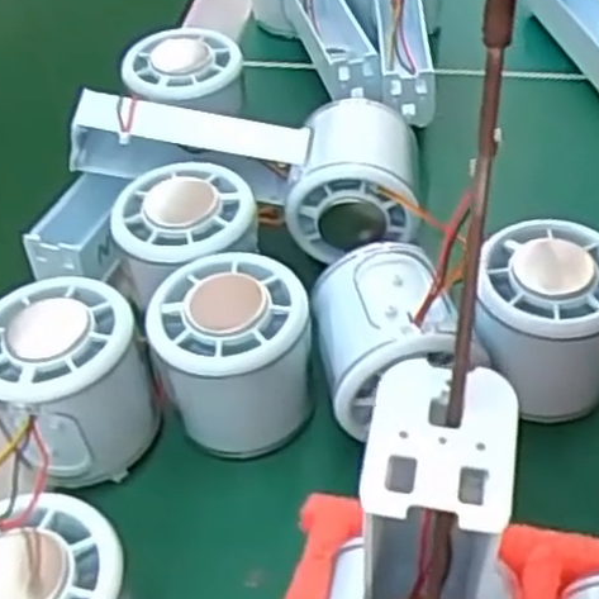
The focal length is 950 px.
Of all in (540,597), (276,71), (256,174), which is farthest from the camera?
(276,71)

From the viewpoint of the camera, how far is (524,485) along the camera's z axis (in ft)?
1.13

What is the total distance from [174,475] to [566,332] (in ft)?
0.51

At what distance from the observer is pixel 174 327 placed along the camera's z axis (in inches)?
13.74

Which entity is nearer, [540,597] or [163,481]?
[540,597]

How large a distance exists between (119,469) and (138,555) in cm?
3.2

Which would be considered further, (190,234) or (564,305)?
(190,234)

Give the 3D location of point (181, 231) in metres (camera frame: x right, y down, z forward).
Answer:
(-0.046, -0.027, 0.374)

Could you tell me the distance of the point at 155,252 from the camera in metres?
0.37

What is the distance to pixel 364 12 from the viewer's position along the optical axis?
54.8 centimetres

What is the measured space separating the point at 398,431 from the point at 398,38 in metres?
0.40

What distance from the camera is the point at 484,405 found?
17.4 centimetres

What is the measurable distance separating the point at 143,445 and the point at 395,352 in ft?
0.36

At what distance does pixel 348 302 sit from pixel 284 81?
0.26 meters

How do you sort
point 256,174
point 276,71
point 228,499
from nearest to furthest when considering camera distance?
point 228,499
point 256,174
point 276,71

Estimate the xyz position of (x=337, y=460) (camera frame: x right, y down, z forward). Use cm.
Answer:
(1.5, 6.2, 37.3)

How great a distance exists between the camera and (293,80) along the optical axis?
56.6 cm

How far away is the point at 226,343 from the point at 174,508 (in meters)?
0.07

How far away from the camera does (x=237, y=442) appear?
1.190ft

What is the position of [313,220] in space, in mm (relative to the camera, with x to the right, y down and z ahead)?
(6, -34, 416)

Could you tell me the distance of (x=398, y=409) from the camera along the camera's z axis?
6.93 inches

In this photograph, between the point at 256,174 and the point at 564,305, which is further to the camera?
the point at 256,174

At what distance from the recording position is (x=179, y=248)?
36.8 centimetres
